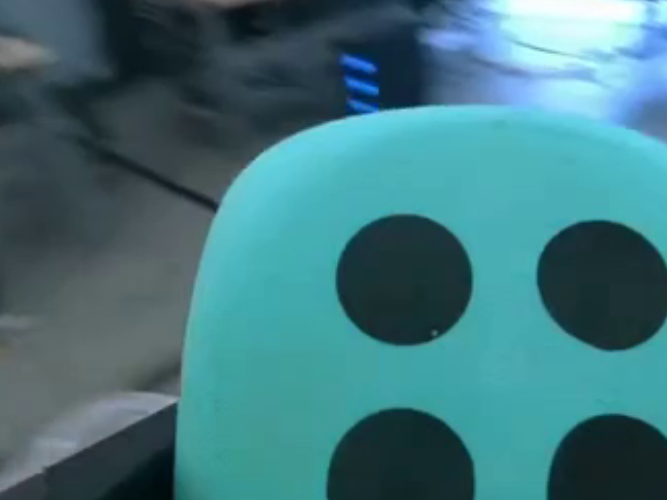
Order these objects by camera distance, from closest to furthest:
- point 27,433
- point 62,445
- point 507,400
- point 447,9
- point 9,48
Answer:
1. point 507,400
2. point 62,445
3. point 27,433
4. point 9,48
5. point 447,9

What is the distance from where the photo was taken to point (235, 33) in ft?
12.392

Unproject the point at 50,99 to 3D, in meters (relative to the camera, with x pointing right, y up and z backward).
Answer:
(-1.204, 0.639, -3.085)

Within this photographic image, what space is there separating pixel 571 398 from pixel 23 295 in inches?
120.12

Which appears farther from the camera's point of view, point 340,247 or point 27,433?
point 27,433

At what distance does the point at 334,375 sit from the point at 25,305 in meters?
2.956

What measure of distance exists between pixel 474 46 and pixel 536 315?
5.264 m

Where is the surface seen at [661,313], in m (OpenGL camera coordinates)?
(0.038, -0.007, -0.074)

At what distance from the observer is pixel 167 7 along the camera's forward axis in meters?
3.776

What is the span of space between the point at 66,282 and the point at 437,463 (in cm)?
302.0

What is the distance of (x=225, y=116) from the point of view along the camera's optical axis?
3904 millimetres

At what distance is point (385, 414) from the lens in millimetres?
73

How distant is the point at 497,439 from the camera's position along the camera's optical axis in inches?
2.80

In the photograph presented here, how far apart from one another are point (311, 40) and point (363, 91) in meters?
0.437

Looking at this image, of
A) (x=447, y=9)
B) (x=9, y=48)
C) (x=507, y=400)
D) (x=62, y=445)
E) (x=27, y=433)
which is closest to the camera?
(x=507, y=400)

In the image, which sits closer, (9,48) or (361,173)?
(361,173)

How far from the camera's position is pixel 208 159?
3.979 metres

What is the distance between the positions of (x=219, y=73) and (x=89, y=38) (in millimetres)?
684

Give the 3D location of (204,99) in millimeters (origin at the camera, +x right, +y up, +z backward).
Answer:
(-712, 845, -3972)

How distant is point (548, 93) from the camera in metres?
4.053

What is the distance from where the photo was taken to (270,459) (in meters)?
0.073

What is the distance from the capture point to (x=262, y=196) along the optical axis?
0.081 meters

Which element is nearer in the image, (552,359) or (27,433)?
(552,359)
